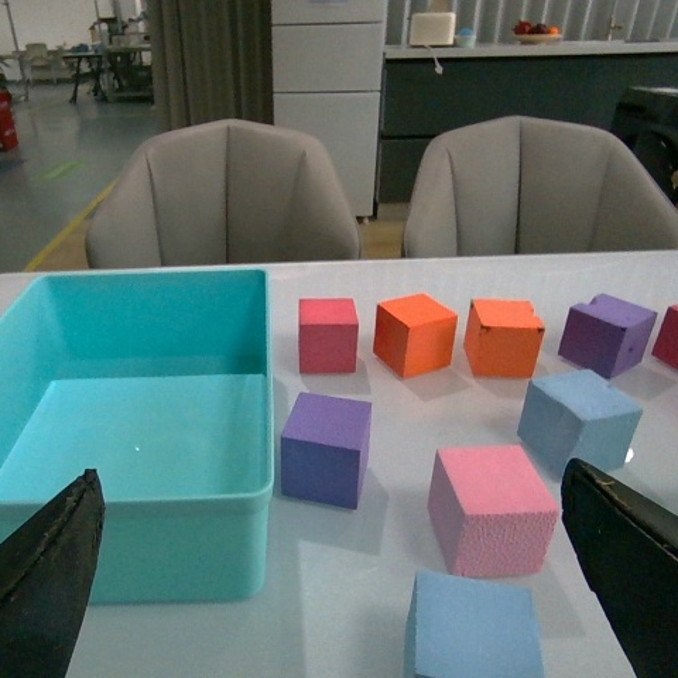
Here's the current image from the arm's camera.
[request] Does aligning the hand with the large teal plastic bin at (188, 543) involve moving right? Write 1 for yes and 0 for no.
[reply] 0
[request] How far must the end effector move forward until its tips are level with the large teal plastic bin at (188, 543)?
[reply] Approximately 14.4 centimeters
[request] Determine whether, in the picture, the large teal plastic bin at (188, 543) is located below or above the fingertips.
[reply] Below
